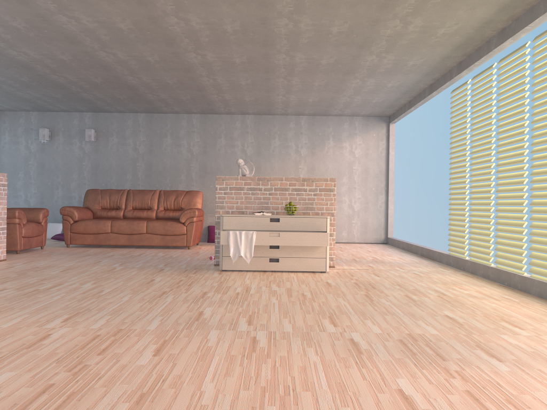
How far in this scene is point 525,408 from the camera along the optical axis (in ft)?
5.67

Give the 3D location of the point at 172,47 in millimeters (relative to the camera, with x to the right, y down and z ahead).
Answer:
(-1129, -1761, 5285)

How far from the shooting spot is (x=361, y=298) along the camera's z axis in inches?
147

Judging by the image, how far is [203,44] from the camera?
5178 mm

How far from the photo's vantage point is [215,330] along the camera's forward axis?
2730 millimetres

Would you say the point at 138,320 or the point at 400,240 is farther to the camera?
the point at 400,240

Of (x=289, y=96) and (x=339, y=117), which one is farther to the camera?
(x=339, y=117)

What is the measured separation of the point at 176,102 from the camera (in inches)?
323

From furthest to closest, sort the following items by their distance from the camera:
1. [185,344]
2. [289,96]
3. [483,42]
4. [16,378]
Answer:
[289,96] → [483,42] → [185,344] → [16,378]

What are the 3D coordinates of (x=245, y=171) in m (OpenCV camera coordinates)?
(-0.33, -0.40, 5.61)

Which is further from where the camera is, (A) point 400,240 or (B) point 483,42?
(A) point 400,240

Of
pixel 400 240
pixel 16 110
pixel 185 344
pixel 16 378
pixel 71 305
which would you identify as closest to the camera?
pixel 16 378

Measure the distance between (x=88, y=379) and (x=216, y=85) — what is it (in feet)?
18.3

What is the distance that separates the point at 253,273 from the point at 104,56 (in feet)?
10.3

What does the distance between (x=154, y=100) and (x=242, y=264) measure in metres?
4.14

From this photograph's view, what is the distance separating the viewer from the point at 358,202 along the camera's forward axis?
9204 mm

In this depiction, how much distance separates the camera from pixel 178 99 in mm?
7901

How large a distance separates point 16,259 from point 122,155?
3748 mm

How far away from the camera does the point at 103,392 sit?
5.95 ft

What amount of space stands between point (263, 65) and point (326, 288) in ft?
10.2

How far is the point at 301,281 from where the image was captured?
4.55m

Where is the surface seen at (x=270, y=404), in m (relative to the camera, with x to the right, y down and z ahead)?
(-0.01, 0.73, 1.72)

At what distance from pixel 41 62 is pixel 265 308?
463cm
